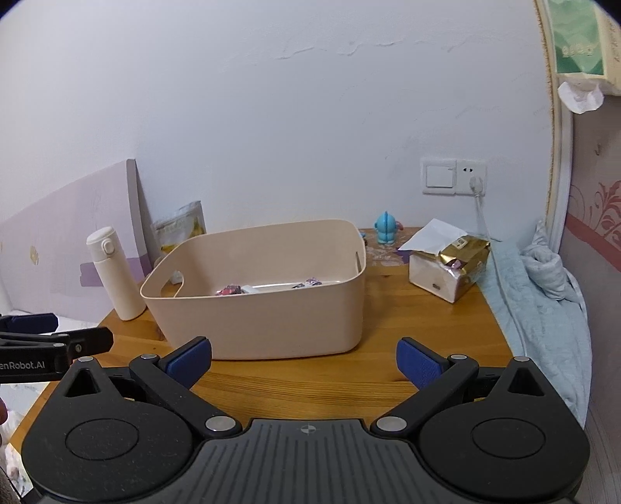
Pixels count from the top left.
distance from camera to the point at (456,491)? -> Looking through the camera, the point at (456,491) is about 1.4 inches away.
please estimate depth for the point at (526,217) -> Relative to the camera, the point at (526,217) sits at a depth of 24.5 inches.
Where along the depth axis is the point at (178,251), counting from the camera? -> The distance between the lens and the point at (178,251) is 18.0 inches.
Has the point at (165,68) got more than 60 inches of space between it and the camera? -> No.
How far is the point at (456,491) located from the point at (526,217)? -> The vector from the point at (456,491) to the point at (526,217) has a length of 33.2 inches.
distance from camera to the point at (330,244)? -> From the viewpoint of this photo, the point at (330,244) is 19.0 inches away.
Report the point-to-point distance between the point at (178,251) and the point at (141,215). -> The actual distance between the point at (178,251) and the point at (141,215) is close to 19.1 inches.
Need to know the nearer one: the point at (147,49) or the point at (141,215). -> Of the point at (147,49) and the point at (141,215), the lower depth value goes to the point at (147,49).
